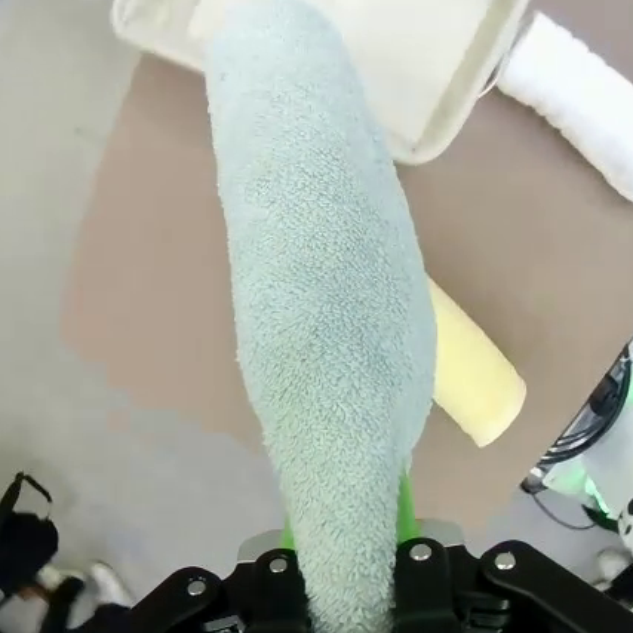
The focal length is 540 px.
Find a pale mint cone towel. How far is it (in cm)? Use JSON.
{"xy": [328, 353], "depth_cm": 12.7}
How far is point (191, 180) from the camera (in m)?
0.530
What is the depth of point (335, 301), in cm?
13.2
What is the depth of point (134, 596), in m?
2.203
